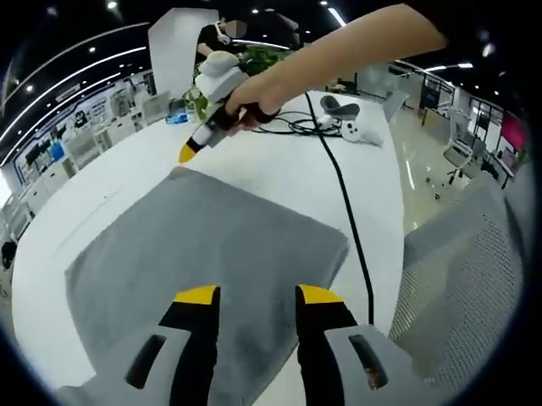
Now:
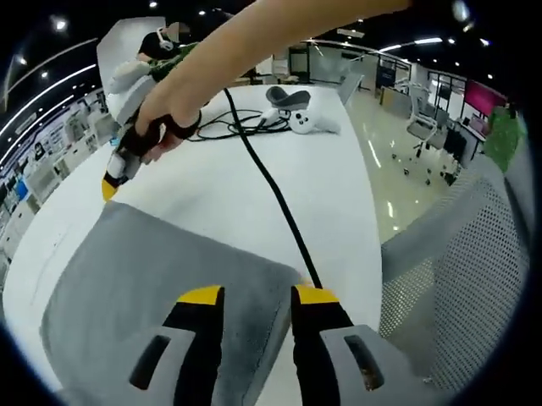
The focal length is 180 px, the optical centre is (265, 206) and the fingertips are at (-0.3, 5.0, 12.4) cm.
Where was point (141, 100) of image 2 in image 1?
[234, 87]
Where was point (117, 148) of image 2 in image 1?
[205, 121]
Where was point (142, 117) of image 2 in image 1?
[233, 100]
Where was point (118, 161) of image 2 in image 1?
[206, 131]
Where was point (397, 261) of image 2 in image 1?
[415, 251]
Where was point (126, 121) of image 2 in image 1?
[217, 101]
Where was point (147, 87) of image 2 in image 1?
[239, 78]
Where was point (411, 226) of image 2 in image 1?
[426, 224]
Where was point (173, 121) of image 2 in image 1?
[258, 108]
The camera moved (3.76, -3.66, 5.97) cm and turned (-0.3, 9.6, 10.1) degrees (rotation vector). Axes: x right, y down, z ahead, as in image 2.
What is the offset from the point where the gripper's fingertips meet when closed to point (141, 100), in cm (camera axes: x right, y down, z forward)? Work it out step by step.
Match in image 1: (234, 87)
Lens distortion: too large to triangulate
Estimated depth ~ 14.0 cm
Right of the camera ~ -13.9 cm
Down from the camera ~ -11.9 cm
Offset = (right, down, depth) - fingertips = (-13.9, -11.9, 14.0) - (-0.3, 5.0, 12.4) = (-13.6, -16.9, 1.6) cm
Would the fingertips close on that exact spot? no
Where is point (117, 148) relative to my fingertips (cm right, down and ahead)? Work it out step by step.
Match in image 1: (205, 121)
Lens distortion: too large to triangulate
Estimated depth ~ 15.5 cm
Right of the camera ~ -18.0 cm
Down from the camera ~ -7.0 cm
Offset = (right, down, depth) - fingertips = (-18.0, -7.0, 15.5) - (-0.3, 5.0, 12.4) = (-17.7, -12.0, 3.1) cm
Would the fingertips close on that exact spot? no
